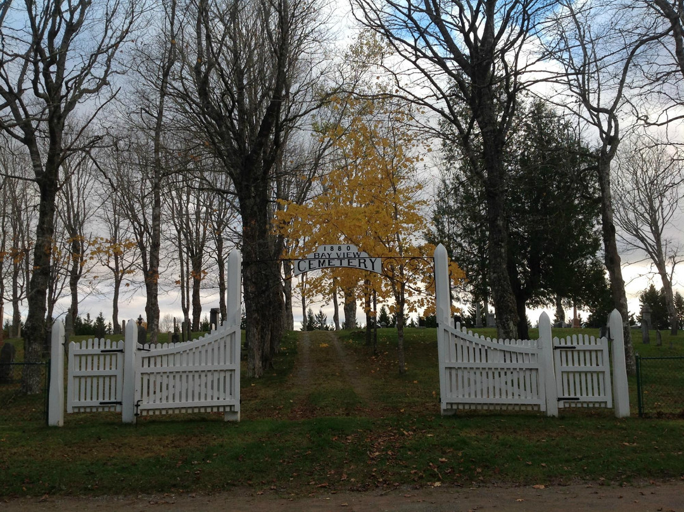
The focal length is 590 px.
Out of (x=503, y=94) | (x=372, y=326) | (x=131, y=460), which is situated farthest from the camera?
(x=372, y=326)

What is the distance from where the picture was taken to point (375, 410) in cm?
1105

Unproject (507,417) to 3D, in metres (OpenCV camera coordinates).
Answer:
(2.81, 2.74, 9.91)

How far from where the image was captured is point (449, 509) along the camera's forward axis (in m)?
6.48

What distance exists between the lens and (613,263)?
51.4 feet

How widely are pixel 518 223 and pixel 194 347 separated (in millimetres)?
14950

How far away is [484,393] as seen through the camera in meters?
9.88

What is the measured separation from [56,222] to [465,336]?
83.2 ft

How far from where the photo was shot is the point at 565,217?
71.3 feet

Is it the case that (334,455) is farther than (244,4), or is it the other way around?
(244,4)

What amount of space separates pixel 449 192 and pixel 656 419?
7.76 meters

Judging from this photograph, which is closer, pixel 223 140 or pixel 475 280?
pixel 223 140

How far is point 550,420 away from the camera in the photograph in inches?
379

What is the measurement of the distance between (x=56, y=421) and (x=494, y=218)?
30.8 feet

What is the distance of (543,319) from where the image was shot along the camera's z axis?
981 cm

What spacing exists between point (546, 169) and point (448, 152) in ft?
12.4

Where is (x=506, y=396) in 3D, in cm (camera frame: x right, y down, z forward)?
(278, 238, 987)

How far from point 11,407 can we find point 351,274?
9141mm

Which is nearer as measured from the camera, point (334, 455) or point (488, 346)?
point (334, 455)

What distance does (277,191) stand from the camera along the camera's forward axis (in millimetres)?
22656

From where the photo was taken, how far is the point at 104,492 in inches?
289

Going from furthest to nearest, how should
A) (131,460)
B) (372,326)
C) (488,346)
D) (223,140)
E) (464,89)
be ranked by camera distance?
(372,326) → (223,140) → (464,89) → (488,346) → (131,460)

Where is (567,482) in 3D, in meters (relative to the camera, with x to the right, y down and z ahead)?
(2.83, 2.85, 7.36)
